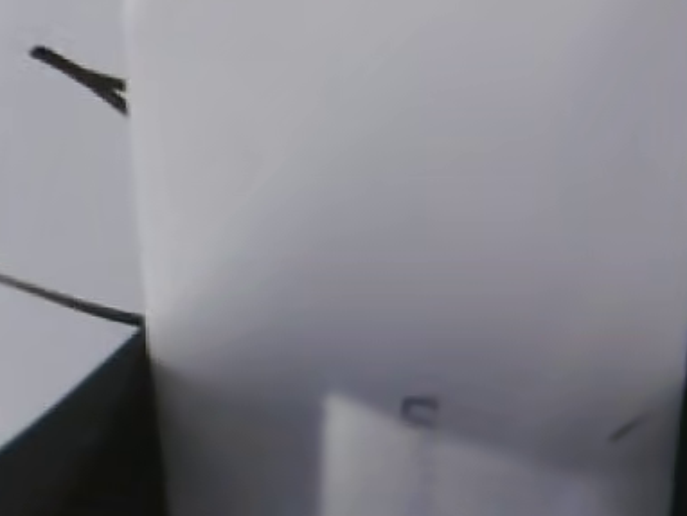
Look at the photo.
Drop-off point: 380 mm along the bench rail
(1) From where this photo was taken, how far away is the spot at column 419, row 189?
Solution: 9.6 centimeters.
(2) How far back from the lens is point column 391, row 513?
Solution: 10.5 centimeters.
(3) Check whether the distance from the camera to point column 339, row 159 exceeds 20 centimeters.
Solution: No.
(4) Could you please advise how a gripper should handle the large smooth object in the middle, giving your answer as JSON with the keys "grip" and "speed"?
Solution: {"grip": "gentle, as its material is unclear", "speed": "slow"}
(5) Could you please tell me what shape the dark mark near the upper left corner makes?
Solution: It looks like a line that splits into a fork at its right end.
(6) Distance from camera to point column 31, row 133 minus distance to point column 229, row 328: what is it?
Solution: 5.1 centimeters.
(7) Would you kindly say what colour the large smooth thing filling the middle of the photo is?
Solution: It is a whitish grey, darker towards the bottom.
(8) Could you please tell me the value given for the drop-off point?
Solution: 380 mm
